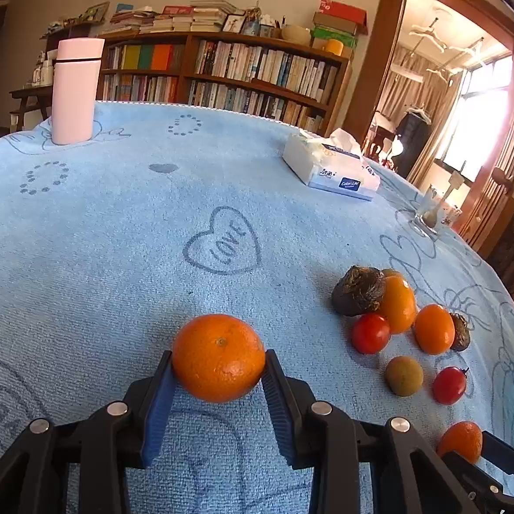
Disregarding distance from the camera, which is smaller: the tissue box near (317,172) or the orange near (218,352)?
orange
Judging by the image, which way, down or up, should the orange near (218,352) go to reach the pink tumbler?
up
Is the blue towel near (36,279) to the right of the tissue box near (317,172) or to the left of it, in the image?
left
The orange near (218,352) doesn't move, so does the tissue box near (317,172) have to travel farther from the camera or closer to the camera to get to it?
closer
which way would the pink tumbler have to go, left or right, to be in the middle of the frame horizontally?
right
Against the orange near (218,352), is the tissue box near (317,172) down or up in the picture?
up
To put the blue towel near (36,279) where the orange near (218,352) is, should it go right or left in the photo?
right
